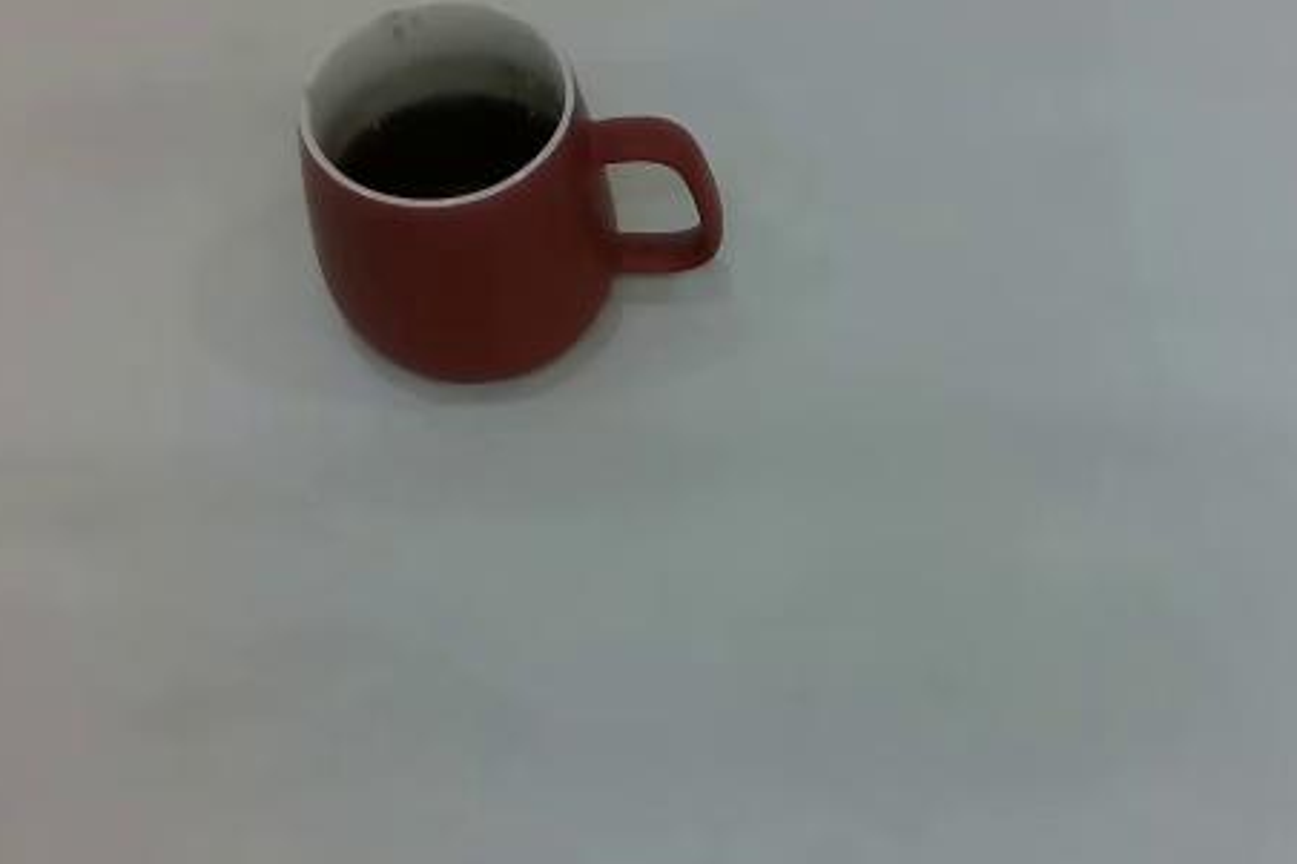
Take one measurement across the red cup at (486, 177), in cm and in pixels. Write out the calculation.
True size ≈ 11.6 cm
Edge pixels: (383, 15), (584, 332)
Apparent size = √((584 − 383)² + (332 − 15)²) = 375 px
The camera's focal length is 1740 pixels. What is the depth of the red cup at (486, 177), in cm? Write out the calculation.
Distance from the camera = focal length × true size / apparent size = 1740 × 11.6 / 375 = 53.8 cm
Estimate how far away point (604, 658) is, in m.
0.52
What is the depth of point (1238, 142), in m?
0.63
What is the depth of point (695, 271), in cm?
59.4
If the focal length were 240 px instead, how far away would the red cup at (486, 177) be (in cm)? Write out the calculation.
Distance from the camera = focal length × true size / apparent size = 240 × 11.6 / 375 = 7.4 cm
